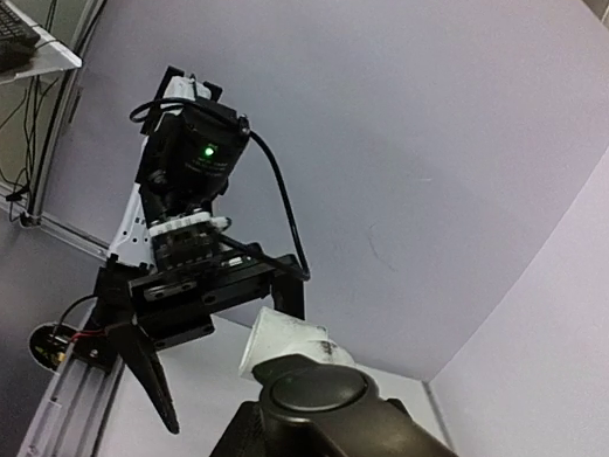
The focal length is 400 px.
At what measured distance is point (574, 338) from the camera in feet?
2.238

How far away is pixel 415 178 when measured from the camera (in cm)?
76.3

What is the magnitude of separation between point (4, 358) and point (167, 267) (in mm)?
482

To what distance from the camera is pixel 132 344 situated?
0.233 metres

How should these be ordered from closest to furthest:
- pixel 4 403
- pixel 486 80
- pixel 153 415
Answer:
1. pixel 4 403
2. pixel 153 415
3. pixel 486 80

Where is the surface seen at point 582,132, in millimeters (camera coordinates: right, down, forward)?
(624, -211, 737)

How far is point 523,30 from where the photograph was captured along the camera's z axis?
2.081 ft

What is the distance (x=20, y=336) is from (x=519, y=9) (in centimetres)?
103.6

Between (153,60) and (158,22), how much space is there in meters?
0.067

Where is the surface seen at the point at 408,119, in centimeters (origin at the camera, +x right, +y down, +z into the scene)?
(19.1, -20.0, 70.8)

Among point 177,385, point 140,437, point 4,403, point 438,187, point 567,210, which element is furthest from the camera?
point 567,210

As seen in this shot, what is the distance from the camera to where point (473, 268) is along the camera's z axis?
874mm

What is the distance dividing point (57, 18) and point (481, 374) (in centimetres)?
124.7

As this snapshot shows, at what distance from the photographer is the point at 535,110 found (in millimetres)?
712

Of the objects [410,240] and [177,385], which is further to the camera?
[410,240]

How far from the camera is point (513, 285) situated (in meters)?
0.908

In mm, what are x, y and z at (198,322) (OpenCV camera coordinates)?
(-80, 70, 291)

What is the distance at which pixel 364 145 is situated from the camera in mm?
725

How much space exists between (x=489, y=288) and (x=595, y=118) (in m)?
0.482

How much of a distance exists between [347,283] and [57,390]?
598 mm

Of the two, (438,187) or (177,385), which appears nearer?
(177,385)

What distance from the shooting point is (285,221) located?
77.9 centimetres
